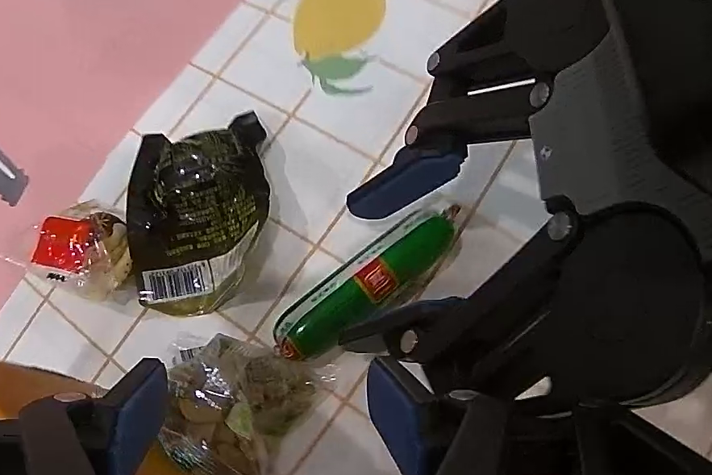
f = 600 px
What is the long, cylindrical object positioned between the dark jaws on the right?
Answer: It appears to be a packaged sausage in a plastic wrapper.
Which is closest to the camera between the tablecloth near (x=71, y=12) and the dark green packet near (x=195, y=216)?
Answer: dark green packet
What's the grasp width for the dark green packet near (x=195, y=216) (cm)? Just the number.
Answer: 6.2
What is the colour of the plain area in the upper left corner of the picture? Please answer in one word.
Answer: Pink
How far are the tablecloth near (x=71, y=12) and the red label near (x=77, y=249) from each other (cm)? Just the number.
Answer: 19.2
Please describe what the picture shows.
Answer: The picture shows dark robotic grippers over a surface with a grid pattern, on which several packaged food items are lying.
